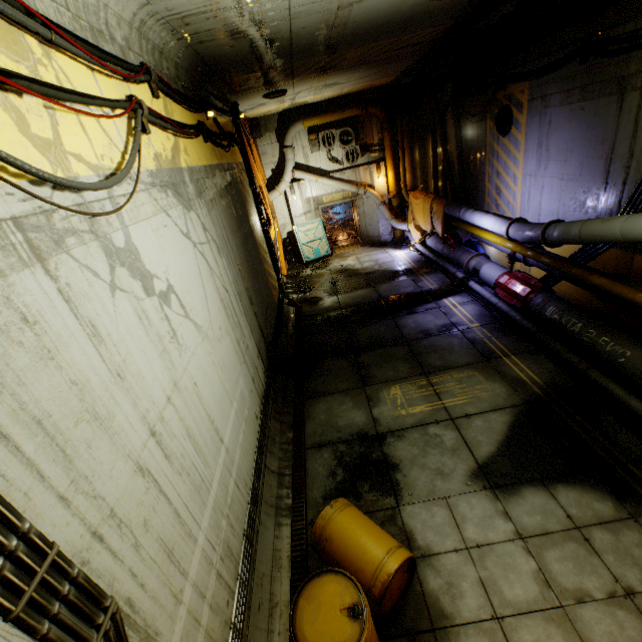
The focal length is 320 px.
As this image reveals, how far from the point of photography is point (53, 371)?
6.61 feet

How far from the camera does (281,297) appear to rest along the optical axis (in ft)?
38.3

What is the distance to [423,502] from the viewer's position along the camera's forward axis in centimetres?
508

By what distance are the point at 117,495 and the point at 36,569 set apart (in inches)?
26.5

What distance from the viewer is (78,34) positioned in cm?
305

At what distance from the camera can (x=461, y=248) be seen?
40.5 feet

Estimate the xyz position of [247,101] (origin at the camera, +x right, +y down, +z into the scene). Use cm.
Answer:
(-256, -761, 1114)

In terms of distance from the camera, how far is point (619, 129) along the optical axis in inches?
252

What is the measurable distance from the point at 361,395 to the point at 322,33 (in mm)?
7603

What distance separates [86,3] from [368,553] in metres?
6.73

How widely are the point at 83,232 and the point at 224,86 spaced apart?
8017mm

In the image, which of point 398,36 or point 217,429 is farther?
point 398,36

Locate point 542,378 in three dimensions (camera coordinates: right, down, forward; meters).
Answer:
(4.69, 1.22, 6.80)

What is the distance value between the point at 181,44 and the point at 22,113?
4.37m

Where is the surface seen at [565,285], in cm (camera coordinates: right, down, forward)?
(666, -97, 875)

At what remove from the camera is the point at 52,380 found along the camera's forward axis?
1.99 m

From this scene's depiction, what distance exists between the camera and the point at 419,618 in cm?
389

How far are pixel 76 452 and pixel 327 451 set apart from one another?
4904mm

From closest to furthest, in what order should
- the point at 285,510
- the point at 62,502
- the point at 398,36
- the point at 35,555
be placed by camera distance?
the point at 35,555, the point at 62,502, the point at 285,510, the point at 398,36

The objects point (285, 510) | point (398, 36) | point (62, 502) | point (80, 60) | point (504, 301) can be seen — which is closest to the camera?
point (62, 502)

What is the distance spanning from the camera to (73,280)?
2.34m

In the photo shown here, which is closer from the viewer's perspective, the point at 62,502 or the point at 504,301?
the point at 62,502

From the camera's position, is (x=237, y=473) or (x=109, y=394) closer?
(x=109, y=394)
